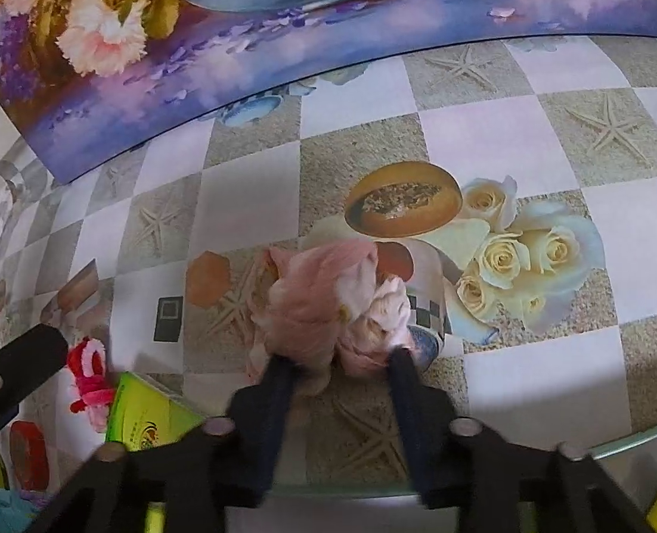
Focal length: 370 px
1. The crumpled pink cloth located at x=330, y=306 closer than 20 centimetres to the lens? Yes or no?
yes
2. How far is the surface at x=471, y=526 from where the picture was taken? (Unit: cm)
4.9 centimetres
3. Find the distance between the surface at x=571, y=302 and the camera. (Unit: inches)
4.8 inches
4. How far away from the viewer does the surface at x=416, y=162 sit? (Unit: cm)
16.7 centimetres
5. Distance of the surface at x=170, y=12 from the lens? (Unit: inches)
6.9 inches
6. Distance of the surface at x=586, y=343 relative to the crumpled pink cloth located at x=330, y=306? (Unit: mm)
101 millimetres
